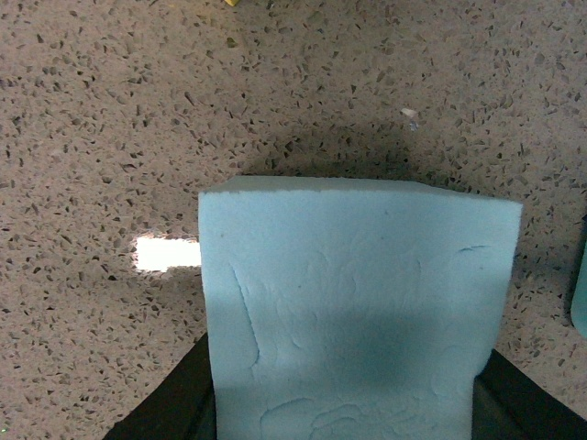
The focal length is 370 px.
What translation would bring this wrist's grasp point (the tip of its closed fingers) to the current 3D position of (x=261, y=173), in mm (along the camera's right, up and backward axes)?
(-18, 39, -16)

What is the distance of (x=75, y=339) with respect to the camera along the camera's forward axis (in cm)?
12.4

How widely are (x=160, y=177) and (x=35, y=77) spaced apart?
4.7cm

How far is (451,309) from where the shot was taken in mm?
68

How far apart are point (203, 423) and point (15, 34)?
0.400 ft

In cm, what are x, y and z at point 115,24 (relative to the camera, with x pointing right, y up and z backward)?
(-5.3, 6.0, -10.8)

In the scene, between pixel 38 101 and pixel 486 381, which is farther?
pixel 38 101

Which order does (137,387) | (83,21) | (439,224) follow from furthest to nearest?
(137,387)
(83,21)
(439,224)

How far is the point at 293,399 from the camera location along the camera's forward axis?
0.229ft

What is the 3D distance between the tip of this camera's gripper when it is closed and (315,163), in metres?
0.04

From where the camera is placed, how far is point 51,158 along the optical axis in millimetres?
114

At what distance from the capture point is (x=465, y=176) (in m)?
0.12

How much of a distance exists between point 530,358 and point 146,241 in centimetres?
14.0

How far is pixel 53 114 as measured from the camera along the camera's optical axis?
112mm

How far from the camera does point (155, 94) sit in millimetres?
112

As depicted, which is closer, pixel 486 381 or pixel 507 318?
pixel 486 381

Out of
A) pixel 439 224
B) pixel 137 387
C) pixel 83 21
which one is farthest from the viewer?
pixel 137 387

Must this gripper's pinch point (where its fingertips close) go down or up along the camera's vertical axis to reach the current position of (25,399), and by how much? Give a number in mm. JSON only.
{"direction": "down", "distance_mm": 39}

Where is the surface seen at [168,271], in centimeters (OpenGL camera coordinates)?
(-4.2, -1.6, -12.1)

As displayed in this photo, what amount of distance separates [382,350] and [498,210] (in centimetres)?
3.4

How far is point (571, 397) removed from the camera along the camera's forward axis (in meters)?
0.13

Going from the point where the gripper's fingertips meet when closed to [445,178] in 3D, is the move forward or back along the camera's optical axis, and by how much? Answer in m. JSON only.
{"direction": "forward", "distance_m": 0.018}

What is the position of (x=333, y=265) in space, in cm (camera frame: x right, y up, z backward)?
(0.7, -0.7, -6.6)

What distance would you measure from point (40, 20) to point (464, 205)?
5.01 inches

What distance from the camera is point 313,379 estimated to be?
2.72 inches

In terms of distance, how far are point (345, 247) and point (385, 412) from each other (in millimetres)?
34

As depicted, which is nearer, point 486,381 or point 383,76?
point 486,381
